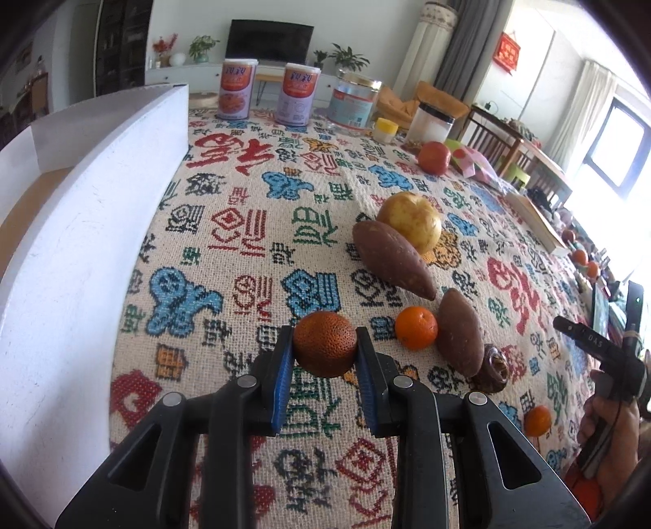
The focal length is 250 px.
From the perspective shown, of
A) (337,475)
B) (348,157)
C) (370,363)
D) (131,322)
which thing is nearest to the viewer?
(370,363)

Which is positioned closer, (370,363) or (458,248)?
(370,363)

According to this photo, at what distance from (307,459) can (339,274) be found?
14.6 centimetres

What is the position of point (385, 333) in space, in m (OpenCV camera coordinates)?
(0.049, 0.049, 0.186)

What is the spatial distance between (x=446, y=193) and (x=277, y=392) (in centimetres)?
43.9

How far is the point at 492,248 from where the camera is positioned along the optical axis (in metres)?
0.308

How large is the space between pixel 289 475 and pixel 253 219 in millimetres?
212

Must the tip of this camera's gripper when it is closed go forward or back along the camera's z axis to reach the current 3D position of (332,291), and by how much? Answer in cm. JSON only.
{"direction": "forward", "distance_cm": 7.0}

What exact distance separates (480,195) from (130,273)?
23.59 inches

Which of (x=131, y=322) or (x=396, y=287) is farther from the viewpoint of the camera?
(x=396, y=287)

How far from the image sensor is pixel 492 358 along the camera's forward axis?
0.541ft

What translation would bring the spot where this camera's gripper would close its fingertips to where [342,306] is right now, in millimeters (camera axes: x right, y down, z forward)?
(16, -6, 63)

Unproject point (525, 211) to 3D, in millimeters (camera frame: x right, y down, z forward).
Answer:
(512, -146, 470)

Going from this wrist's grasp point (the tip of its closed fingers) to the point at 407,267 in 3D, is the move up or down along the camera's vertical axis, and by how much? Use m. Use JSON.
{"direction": "up", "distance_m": 0.036}

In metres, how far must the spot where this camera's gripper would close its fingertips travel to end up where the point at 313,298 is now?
0.063

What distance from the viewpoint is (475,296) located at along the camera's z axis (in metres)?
0.240

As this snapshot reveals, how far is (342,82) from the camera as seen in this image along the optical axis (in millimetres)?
378

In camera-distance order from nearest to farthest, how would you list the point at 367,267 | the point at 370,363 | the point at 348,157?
the point at 370,363
the point at 367,267
the point at 348,157

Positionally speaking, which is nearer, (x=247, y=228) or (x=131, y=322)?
(x=131, y=322)

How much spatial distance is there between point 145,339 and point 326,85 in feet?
9.455

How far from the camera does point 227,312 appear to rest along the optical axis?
16.6 cm

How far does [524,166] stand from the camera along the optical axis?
210.6 cm

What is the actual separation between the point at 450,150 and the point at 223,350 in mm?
610

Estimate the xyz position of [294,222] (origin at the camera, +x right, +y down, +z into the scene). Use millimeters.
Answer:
(-27, -46, 242)

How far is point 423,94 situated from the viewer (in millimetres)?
1873

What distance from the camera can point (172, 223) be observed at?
0.204 meters

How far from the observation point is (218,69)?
1844 mm
